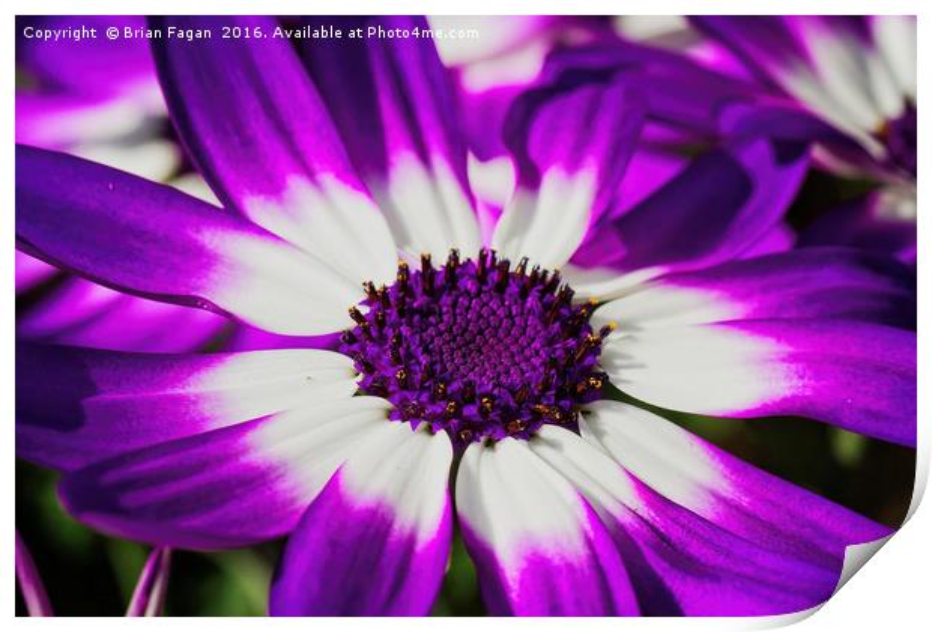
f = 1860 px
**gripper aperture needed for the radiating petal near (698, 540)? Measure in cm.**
0.8 cm

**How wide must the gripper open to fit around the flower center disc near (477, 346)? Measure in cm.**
1.3 cm

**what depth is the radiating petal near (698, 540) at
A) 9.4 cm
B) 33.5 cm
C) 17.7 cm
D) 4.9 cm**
A)

